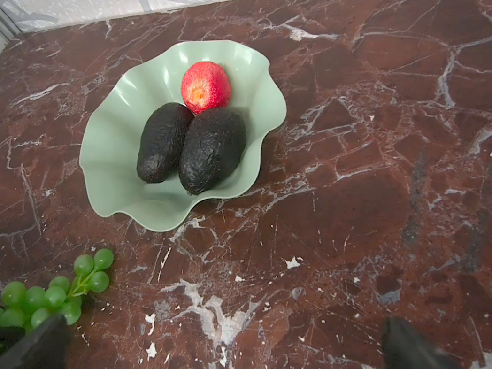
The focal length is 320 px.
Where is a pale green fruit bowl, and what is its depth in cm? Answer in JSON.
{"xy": [158, 205], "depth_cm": 32.2}
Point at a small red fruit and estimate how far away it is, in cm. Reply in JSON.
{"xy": [205, 82], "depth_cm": 34.3}
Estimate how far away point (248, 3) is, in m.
0.519
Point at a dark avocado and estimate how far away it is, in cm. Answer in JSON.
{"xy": [171, 119], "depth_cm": 34.4}
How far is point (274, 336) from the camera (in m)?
0.255
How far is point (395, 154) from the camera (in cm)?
30.5
